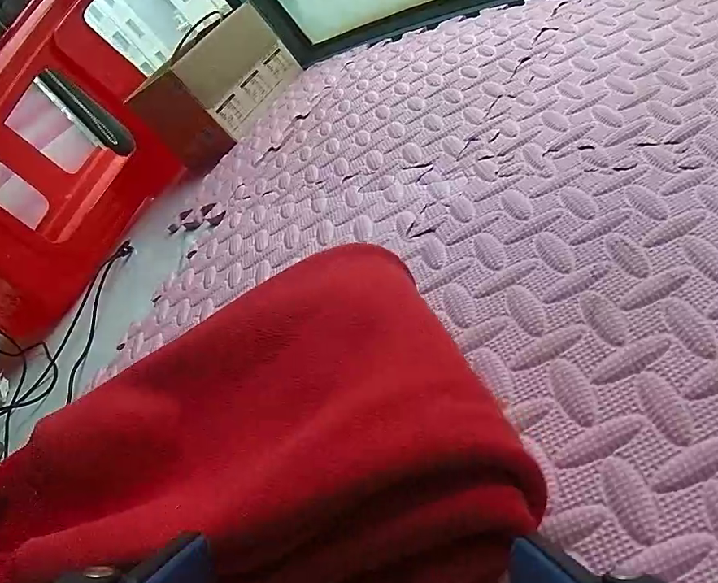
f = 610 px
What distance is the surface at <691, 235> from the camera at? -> approximately 23.7 centimeters
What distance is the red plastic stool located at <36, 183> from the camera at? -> approximately 101.4 centimeters
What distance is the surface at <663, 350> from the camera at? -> approximately 20.7 centimeters
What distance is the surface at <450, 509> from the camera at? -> approximately 13.7 centimeters
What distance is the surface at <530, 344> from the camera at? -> approximately 24.6 centimeters
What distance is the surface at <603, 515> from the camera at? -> approximately 17.5 centimeters
